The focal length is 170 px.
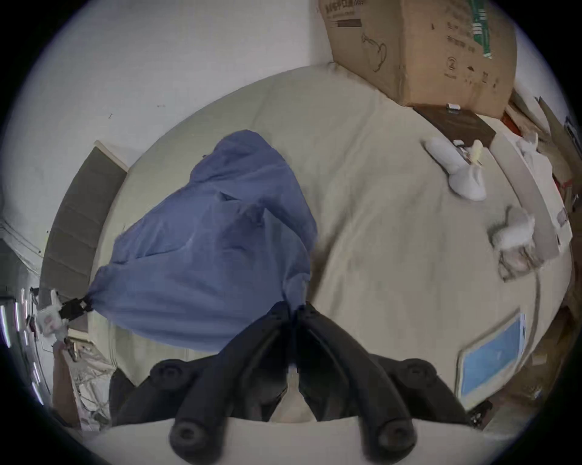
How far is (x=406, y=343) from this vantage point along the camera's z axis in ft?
0.444

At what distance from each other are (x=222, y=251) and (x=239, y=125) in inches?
14.50

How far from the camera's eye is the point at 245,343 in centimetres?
6.6

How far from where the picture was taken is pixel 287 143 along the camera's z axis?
30.1cm

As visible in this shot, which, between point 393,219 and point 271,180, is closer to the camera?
point 393,219

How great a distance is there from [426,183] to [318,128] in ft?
0.726

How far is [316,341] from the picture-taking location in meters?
0.071

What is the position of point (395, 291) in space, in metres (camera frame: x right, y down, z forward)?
(0.116, 0.065, 0.162)

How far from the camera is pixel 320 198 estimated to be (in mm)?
231

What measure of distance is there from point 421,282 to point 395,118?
31.9 centimetres

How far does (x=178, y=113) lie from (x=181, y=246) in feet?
3.003

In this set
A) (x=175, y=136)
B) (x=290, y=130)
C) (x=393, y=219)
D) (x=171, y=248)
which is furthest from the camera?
(x=175, y=136)

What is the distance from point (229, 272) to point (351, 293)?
15.3 cm

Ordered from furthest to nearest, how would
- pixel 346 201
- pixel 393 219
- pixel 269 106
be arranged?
pixel 269 106 > pixel 346 201 > pixel 393 219

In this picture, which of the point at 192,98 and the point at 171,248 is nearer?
the point at 171,248

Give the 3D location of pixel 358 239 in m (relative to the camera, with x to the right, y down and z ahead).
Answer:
(0.081, 0.008, 0.196)

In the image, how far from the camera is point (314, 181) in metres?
0.246

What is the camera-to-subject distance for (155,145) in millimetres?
713

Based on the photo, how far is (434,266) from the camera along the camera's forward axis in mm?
155

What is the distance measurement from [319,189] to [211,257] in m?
0.182

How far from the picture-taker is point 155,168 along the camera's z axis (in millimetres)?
507

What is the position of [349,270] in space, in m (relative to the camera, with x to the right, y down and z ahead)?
(0.067, 0.043, 0.186)

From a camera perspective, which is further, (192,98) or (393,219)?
(192,98)
